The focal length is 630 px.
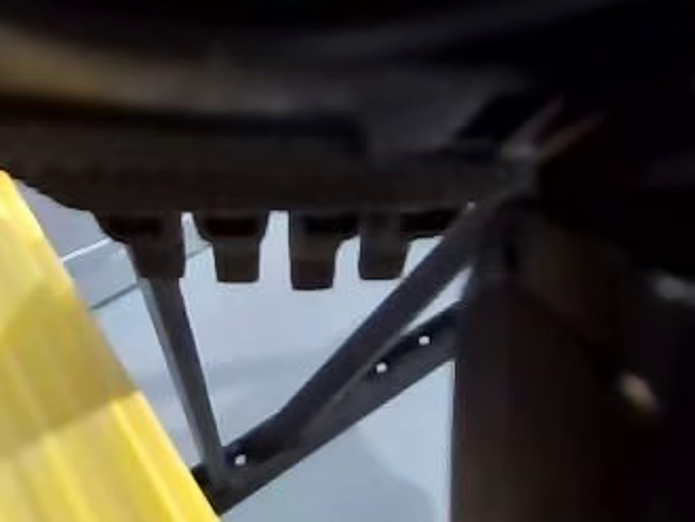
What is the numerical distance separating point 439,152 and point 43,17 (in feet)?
0.112

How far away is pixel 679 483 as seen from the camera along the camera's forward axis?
0.046m

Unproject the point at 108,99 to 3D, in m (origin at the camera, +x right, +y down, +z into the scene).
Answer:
(-0.020, -0.013, 0.051)

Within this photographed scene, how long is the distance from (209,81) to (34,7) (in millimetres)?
14

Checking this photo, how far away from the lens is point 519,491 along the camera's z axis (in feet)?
0.180

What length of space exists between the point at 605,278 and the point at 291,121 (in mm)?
27

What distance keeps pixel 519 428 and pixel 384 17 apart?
1.36 inches

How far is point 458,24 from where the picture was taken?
0.050 meters

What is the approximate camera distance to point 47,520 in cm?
8.9

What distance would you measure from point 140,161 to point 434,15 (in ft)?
0.090

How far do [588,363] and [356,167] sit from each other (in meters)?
0.026

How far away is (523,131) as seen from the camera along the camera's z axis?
0.184ft

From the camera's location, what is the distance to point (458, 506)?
0.206 ft

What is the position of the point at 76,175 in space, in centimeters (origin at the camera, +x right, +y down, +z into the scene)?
(-2.7, -0.9, 6.2)

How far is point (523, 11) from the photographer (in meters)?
0.050

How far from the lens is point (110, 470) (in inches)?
3.73

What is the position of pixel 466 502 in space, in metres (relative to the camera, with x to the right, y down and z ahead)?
(0.011, 0.023, 0.061)

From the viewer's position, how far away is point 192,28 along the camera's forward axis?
4.9 centimetres
